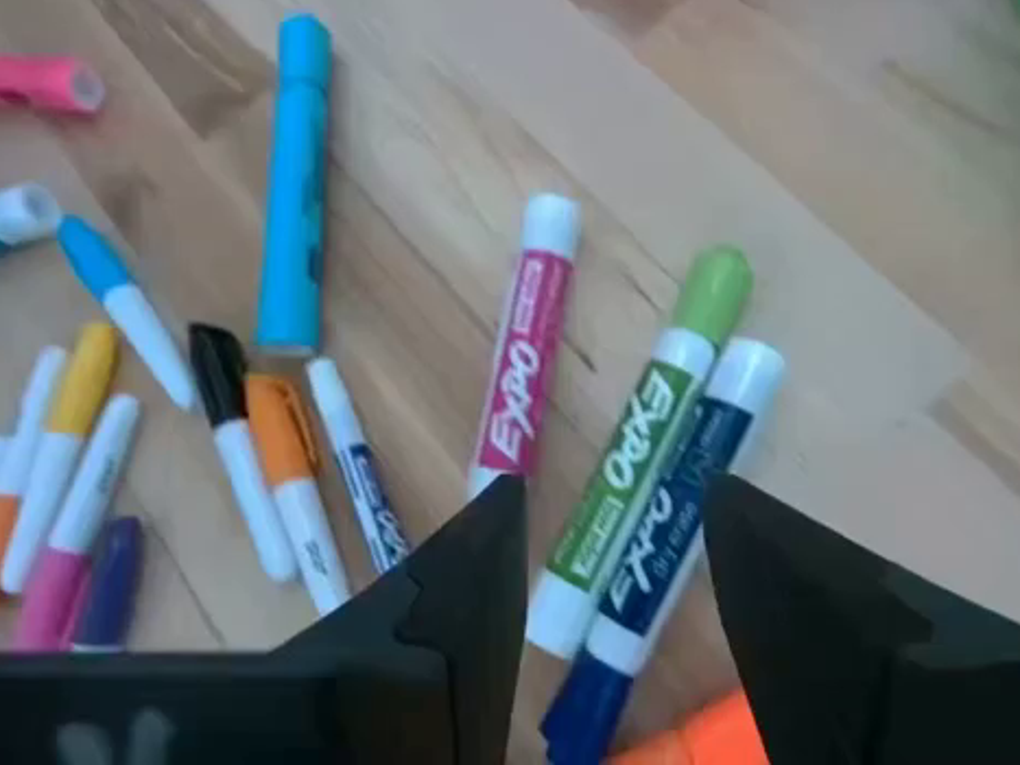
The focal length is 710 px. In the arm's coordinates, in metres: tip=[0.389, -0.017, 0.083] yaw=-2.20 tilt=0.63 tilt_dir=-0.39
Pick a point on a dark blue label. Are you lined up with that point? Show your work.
Dark blue label: at (669, 525)
Spot straight below the gripper: (639, 521)
Offset right in the picture ≈ 0.008 m
Offset up in the picture ≈ -0.001 m
Picture right, in the arm's axes = (cos(yaw), sin(yaw)) = (cos(-2.20), sin(-2.20)) = (-0.589, -0.808)
Picture up, in the arm's axes = (-sin(yaw), cos(yaw)) = (0.808, -0.589)
Move = offset right × picture right + offset up × picture up = 0.008 × (-0.589, -0.808) + (-0.001) × (0.808, -0.589) = (-0.006, -0.006) m
Goal = tip + move = (0.389, -0.017) + (-0.006, -0.006) = (0.383, -0.023) m
Length of the move = √((-0.006)² + (-0.006)²) = 0.008 m
Lined up (within 0.02 m)? 0.008 < 0.02, so yes
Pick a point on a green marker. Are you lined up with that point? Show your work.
Green marker: at (713, 296)
Spot straight below the gripper: (639, 521)
Offset right in the picture ≈ 0.022 m
Offset up in the picture ≈ 0.062 m
Picture right, in the arm's axes = (cos(yaw), sin(yaw)) = (cos(-2.20), sin(-2.20)) = (-0.589, -0.808)
Picture up, in the arm's axes = (-sin(yaw), cos(yaw)) = (0.808, -0.589)
Move = offset right × picture right + offset up × picture up = 0.022 × (-0.589, -0.808) + 0.062 × (0.808, -0.589) = (0.037, -0.054) m
Goal = tip + move = (0.389, -0.017) + (0.037, -0.054) = (0.426, -0.071) m
Length of the move = √(0.037² + (-0.054)²) = 0.065 m
Lined up (within 0.02 m)? 0.065 ≥ 0.02, so no
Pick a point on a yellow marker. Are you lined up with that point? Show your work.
Yellow marker: at (92, 363)
Spot straight below the gripper: (639, 521)
Offset right in the picture ≈ -0.178 m
Offset up in the picture ≈ 0.050 m
Picture right, in the arm's axes = (cos(yaw), sin(yaw)) = (cos(-2.20), sin(-2.20)) = (-0.589, -0.808)
Picture up, in the arm's axes = (-sin(yaw), cos(yaw)) = (0.808, -0.589)
Move = offset right × picture right + offset up × picture up = -0.178 × (-0.589, -0.808) + 0.050 × (0.808, -0.589) = (0.145, 0.114) m
Goal = tip + move = (0.389, -0.017) + (0.145, 0.114) = (0.534, 0.097) m
Length of the move = √(0.145² + 0.114²) = 0.184 m
Lined up (within 0.02 m)? 0.184 ≥ 0.02, so no
